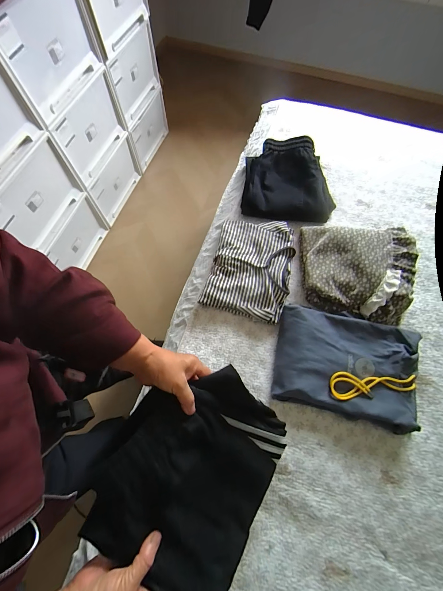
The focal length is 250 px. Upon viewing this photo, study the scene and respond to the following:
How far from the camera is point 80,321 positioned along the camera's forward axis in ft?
0.953

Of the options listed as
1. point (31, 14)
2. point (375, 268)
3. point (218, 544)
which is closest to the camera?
point (218, 544)

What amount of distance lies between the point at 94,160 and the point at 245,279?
1.036 meters

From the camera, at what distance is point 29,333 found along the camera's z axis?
0.268m

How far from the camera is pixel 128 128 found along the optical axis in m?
1.344

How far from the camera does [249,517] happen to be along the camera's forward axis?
422mm

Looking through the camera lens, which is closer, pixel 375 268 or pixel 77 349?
pixel 77 349

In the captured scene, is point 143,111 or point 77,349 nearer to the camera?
point 77,349

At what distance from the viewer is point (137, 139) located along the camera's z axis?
4.740 feet

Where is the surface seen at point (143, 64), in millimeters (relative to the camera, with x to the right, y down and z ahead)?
(-410, -1221, 1297)

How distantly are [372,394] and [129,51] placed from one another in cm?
171.1

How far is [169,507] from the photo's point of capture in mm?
345

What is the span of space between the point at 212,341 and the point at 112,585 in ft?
1.371

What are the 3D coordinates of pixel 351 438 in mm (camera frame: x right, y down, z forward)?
(292, 321, 554)

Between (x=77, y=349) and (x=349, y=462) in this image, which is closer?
(x=77, y=349)

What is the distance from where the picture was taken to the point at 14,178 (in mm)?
840

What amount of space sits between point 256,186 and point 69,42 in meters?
0.868

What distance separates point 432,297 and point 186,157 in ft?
5.150

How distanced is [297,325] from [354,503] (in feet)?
1.248

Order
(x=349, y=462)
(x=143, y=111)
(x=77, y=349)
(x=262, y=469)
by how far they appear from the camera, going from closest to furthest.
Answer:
(x=77, y=349), (x=262, y=469), (x=349, y=462), (x=143, y=111)

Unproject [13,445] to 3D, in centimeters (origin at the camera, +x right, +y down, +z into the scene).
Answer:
(-16.0, 11.5, 18.9)

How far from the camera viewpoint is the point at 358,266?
645 mm

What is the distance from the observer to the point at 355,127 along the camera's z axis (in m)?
0.972
